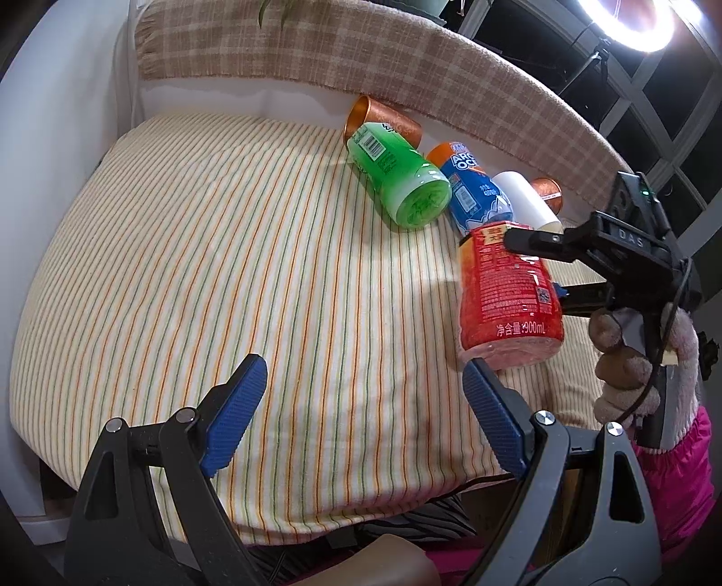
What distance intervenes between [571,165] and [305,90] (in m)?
0.451

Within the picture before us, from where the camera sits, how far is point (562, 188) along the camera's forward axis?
0.402m

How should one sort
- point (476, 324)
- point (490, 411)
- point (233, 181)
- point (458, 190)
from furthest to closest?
point (458, 190) → point (233, 181) → point (476, 324) → point (490, 411)

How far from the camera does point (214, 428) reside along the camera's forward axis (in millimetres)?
65

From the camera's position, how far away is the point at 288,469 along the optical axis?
134 mm

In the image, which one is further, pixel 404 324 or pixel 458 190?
pixel 458 190

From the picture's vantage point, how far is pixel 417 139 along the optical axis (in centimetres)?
31.5

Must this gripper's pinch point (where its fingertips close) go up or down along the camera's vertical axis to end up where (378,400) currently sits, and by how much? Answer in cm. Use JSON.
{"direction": "down", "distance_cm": 4.2}

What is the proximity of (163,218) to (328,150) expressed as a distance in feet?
0.681

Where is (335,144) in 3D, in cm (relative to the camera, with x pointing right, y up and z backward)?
(-3.5, 18.2, -32.5)

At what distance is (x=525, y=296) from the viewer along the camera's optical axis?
151 millimetres

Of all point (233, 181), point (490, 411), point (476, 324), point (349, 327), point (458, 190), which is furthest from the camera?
point (458, 190)

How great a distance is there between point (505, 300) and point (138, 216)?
0.304 m

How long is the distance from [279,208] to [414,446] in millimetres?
225

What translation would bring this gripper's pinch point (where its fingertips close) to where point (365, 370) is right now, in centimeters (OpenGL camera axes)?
(0.3, -2.4, -5.4)

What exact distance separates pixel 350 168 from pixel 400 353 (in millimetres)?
215

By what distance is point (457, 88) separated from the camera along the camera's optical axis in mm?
283

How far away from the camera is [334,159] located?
30.5 centimetres

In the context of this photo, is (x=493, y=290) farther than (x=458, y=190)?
No

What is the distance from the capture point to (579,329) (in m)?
0.285

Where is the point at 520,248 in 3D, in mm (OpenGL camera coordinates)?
(106, 25, -165)

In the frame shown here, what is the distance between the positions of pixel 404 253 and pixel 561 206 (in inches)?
12.37

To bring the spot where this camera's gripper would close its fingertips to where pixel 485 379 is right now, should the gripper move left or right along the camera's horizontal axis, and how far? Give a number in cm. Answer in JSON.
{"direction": "right", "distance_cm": 4.6}

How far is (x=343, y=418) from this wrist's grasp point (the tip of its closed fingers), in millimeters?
60

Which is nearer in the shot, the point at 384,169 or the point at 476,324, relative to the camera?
the point at 476,324

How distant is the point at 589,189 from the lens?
0.385 m

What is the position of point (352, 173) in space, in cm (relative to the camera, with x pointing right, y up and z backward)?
(-1.1, 12.6, -29.7)
